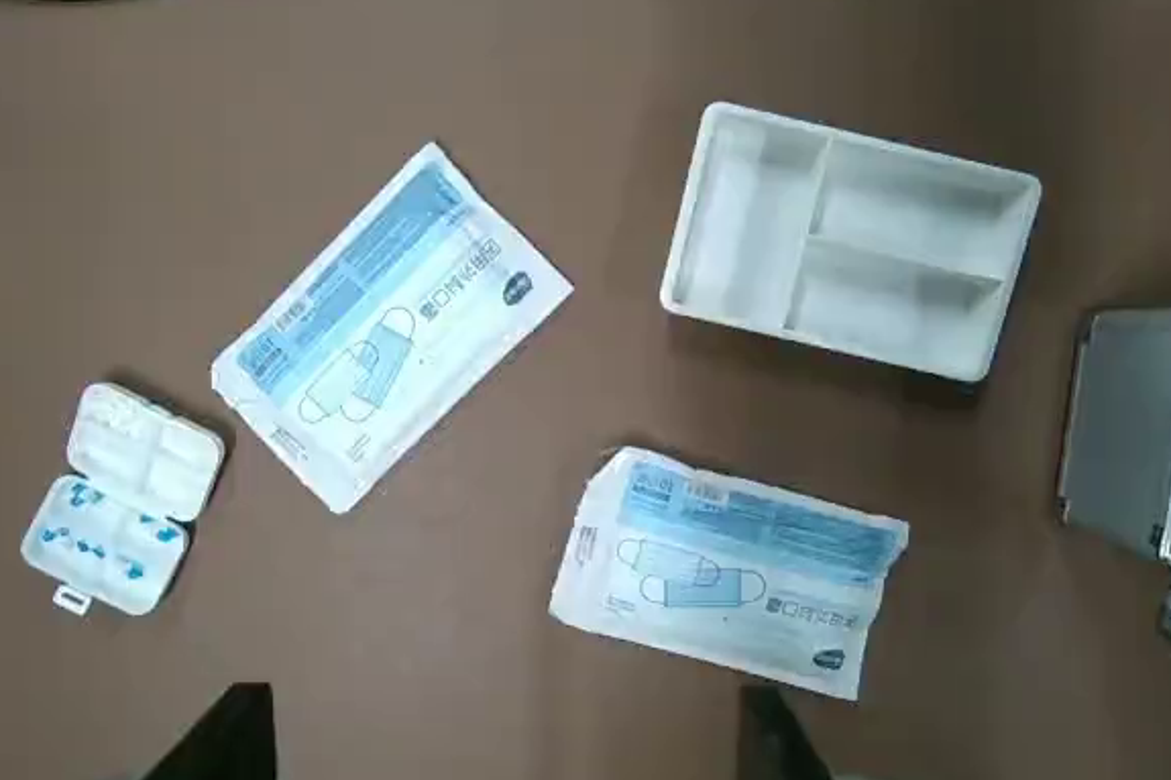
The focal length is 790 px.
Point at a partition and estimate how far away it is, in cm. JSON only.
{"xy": [852, 241], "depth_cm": 57.0}
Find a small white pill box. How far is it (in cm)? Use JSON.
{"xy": [119, 495], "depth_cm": 59.8}
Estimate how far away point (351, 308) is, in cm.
57.8
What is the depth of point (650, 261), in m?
0.57
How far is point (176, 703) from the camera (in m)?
0.63
